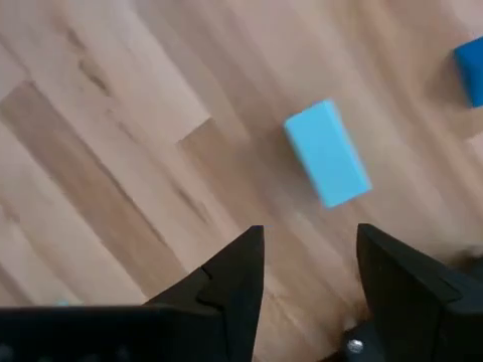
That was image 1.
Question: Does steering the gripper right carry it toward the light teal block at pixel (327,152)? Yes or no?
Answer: Yes.

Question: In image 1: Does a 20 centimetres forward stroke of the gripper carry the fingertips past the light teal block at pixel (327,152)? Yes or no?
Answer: Yes.

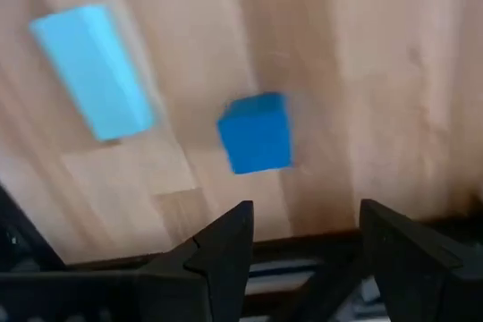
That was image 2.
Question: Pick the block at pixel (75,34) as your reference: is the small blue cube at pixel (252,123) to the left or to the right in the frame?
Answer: Right.

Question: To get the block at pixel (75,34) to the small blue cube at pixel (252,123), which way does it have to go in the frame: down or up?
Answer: Down.

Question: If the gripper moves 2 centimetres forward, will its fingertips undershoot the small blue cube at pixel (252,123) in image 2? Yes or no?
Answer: Yes.

